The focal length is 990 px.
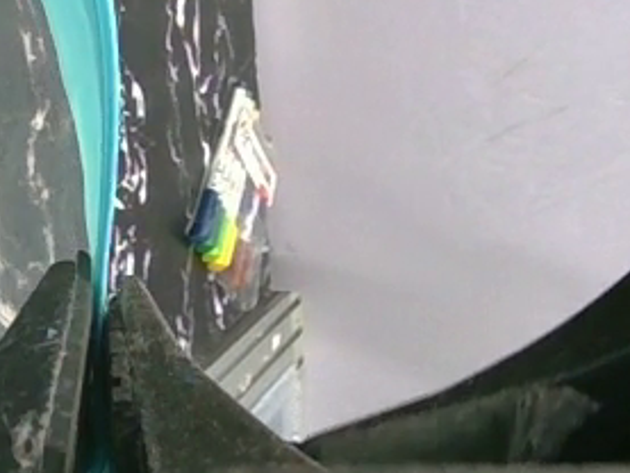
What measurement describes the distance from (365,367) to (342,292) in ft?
0.24

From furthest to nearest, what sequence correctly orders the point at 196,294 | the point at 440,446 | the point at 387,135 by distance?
the point at 387,135 → the point at 196,294 → the point at 440,446

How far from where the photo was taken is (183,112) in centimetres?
67.9

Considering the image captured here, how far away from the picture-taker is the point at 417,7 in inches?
31.77

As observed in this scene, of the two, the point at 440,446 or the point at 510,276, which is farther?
the point at 510,276

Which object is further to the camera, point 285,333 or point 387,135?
point 285,333

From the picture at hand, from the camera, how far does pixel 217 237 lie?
0.71 m

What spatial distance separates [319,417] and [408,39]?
0.36 m

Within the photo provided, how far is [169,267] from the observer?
66.8 centimetres

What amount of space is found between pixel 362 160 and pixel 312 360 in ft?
0.65

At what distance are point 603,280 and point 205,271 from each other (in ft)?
1.03

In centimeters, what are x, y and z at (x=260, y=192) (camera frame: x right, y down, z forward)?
(-4.5, -3.6, 79.9)

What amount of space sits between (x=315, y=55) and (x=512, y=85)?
0.16 meters

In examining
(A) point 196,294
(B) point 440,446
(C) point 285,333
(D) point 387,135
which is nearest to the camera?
(B) point 440,446

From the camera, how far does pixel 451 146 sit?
32.70 inches

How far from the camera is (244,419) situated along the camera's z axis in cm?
8.7

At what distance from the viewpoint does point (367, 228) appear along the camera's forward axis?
2.863 feet

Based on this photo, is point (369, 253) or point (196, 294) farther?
point (369, 253)

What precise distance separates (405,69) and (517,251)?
0.17 meters

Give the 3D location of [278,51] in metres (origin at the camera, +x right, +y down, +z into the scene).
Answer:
(-0.032, -0.159, 0.845)

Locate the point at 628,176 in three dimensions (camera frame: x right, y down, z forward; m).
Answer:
(0.230, -0.047, 0.798)

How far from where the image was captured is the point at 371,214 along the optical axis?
0.87 metres

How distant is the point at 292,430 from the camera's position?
0.93 metres
